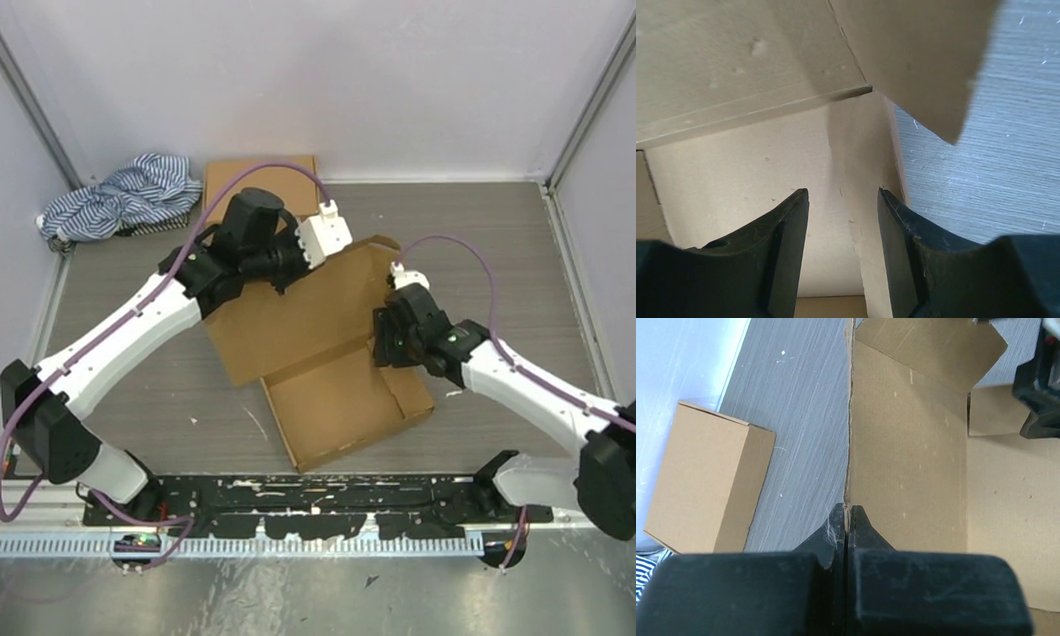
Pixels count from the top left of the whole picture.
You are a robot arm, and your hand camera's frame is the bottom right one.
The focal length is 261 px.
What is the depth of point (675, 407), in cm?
47.8
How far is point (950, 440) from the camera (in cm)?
27.8
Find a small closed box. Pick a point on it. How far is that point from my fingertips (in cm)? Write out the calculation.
Where the fingertips would meet: at (844, 507), depth ≈ 14.9 cm
Small closed box: at (703, 483), depth ≈ 43.9 cm
Forward = object depth - fingertip depth = 43.9 - 14.9 = 29.0 cm
Right of the fingertips ≈ -24.5 cm
Down from the fingertips ≈ -0.7 cm
Straight-line distance = √(forward² + right² + down²) = √(29.0² + (-24.5)² + (-0.7)²) = 38.0 cm
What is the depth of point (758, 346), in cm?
49.4
